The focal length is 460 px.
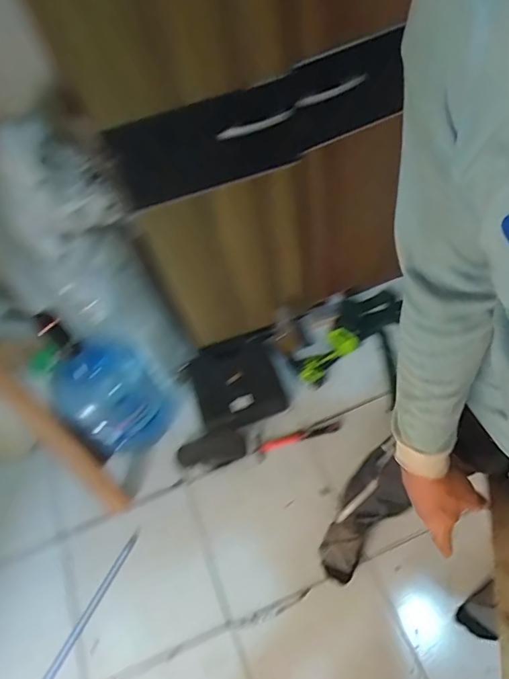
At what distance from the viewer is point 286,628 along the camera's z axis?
3.804ft

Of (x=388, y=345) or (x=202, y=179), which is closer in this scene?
(x=202, y=179)

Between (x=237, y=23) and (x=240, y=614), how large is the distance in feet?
4.312

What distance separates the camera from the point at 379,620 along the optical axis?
1.157m

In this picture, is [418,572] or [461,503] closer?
[461,503]

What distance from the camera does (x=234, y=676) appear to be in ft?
3.666

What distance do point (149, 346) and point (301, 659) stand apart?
0.916m

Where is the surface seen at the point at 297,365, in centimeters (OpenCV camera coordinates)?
(14.2, 8.6, 152.1)

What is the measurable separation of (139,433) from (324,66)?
106.8cm

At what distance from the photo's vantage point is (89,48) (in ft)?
2.027

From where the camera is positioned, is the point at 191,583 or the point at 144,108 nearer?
the point at 144,108

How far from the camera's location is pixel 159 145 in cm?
86.4

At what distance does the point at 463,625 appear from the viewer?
3.690ft

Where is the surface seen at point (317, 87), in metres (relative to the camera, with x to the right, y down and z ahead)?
(0.132, -0.530, 0.965)

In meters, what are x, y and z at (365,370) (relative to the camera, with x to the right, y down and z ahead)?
(0.360, 0.099, 1.485)

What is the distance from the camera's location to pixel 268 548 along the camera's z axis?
49.44 inches

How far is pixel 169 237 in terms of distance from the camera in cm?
111.8

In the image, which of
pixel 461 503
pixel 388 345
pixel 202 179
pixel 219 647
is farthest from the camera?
pixel 388 345

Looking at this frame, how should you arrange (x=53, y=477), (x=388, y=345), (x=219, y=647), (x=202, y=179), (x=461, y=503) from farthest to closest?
(x=388, y=345) > (x=53, y=477) > (x=219, y=647) > (x=202, y=179) > (x=461, y=503)

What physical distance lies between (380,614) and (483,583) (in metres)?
0.270

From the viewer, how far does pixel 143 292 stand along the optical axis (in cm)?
127.5

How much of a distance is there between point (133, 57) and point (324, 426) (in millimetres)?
1064

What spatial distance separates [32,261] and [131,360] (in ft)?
1.262
